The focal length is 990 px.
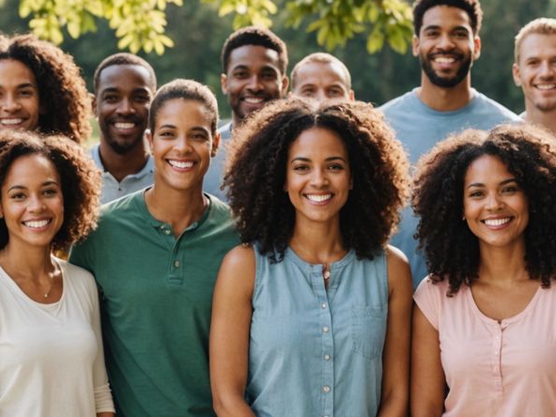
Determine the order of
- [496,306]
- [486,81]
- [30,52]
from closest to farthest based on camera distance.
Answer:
[496,306], [30,52], [486,81]

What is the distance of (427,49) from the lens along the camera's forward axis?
624 centimetres

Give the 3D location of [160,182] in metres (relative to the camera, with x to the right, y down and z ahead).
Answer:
(-0.54, -0.12, 4.51)

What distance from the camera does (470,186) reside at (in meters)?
4.26

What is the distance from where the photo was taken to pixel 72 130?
5.69 m

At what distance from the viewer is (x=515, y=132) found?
4.35m

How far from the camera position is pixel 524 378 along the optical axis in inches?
157

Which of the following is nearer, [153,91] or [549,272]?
[549,272]

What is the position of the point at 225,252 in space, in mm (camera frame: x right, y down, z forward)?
(-234, 196, 4426)

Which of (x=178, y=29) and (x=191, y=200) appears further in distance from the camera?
(x=178, y=29)

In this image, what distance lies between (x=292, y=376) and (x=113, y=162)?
103 inches

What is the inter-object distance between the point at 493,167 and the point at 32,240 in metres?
2.00

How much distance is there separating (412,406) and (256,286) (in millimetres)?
836

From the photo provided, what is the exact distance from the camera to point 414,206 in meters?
4.56

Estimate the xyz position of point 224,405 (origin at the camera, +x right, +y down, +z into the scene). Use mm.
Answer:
(-219, 814, 4063)

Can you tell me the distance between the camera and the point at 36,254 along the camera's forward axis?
424 centimetres

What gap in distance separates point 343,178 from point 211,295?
77 cm

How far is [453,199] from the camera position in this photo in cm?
436

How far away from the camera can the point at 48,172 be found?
4.32 m

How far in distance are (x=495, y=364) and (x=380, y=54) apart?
1967 inches

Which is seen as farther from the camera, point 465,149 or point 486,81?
point 486,81

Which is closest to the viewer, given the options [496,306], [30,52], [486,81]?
[496,306]

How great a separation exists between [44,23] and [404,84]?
44261 millimetres
